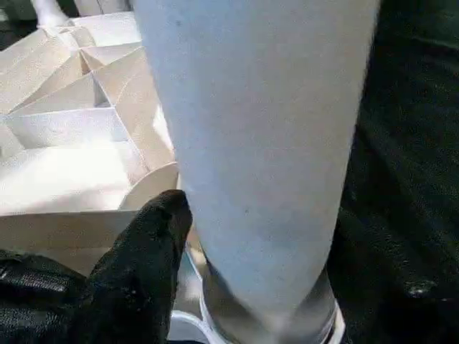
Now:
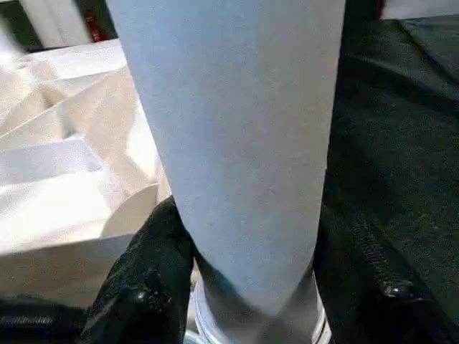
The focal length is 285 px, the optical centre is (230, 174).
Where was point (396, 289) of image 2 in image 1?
on the gripper
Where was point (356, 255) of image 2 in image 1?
on the gripper
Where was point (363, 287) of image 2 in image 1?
on the gripper
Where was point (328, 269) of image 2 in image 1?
on the gripper
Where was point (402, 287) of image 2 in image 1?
on the gripper
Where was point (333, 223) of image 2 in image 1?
on the gripper
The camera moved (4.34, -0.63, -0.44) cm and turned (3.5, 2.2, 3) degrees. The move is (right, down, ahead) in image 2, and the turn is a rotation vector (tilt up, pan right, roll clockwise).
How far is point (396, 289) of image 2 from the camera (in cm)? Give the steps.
Match in image 1: it moves with the camera, so can't triangulate
Depth by eye ≈ 6.1 cm
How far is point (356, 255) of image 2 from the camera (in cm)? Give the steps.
Match in image 1: it moves with the camera, so can't triangulate
Depth by eye ≈ 7.2 cm
